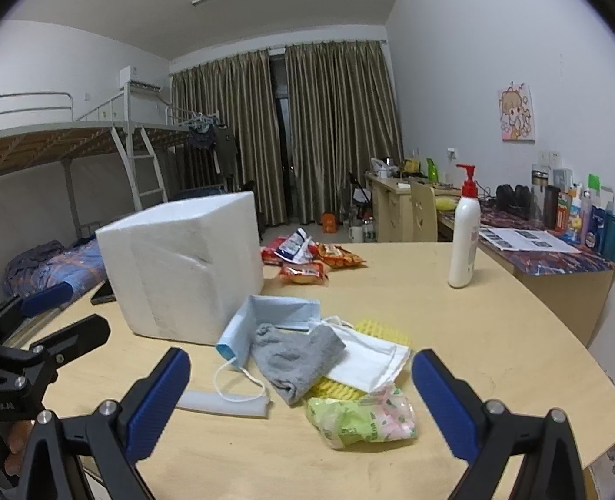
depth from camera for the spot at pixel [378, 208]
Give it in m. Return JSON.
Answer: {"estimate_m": 2.551}
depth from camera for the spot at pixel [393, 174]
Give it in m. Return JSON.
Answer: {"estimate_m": 2.683}
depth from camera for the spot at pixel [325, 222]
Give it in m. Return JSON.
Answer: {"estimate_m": 3.413}
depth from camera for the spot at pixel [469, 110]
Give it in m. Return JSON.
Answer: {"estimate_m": 1.419}
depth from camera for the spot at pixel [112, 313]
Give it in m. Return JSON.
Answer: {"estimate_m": 0.381}
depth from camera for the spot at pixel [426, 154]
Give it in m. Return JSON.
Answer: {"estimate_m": 2.452}
